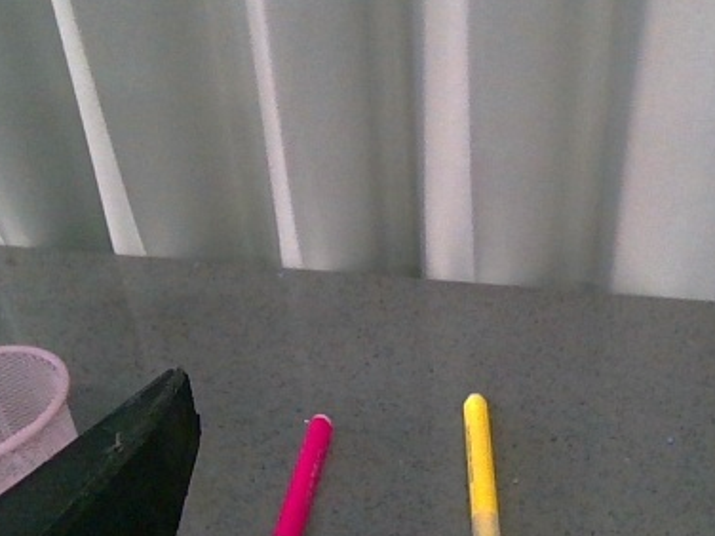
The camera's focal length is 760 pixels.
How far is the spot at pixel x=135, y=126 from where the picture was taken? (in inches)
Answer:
25.8
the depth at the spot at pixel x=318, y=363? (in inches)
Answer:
22.7
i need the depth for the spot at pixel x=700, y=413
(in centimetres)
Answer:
49.6
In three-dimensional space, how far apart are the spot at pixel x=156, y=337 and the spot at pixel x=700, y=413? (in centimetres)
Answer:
41.0
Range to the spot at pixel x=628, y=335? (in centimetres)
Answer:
57.5
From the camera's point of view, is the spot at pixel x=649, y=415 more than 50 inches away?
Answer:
No
